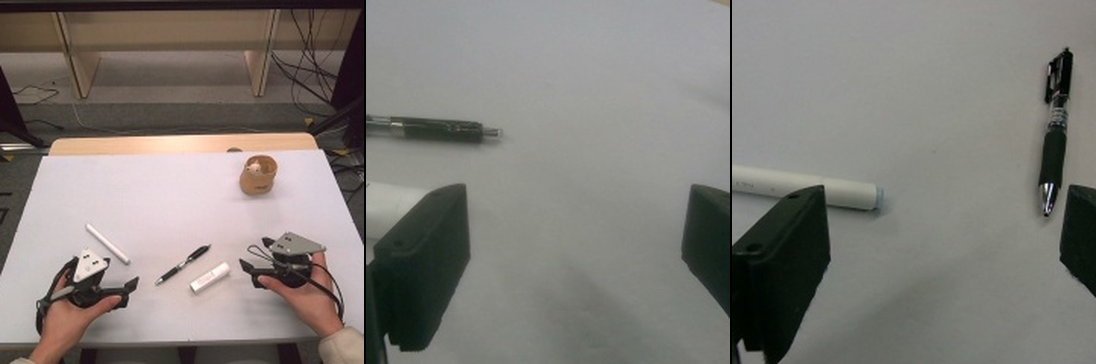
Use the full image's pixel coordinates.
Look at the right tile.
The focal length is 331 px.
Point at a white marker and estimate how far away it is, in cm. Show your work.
Position in the image: (741, 181)
Edge pixels: (737, 192), (742, 165)
Span in the image = √((742 - 737)² + (192 - 165)²) = 27 px
True span ≈ 1.3 cm
Depth = focal length · true span / span in the image = 331 · 1.3 / 27 = 15.9 cm
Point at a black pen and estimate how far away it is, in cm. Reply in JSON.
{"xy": [1055, 139], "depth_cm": 18.1}
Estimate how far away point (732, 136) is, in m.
0.184
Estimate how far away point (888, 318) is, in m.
0.132
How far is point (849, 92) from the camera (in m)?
0.211
